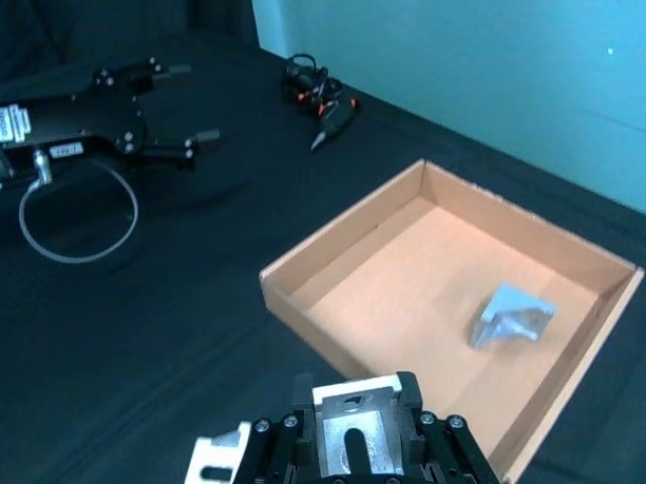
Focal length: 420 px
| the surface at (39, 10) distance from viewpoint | 69.3 cm |
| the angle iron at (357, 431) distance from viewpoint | 15.0 cm |
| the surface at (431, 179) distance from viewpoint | 40.1 cm |
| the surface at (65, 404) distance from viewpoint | 27.7 cm |
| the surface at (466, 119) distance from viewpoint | 80.3 cm |
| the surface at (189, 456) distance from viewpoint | 25.4 cm |
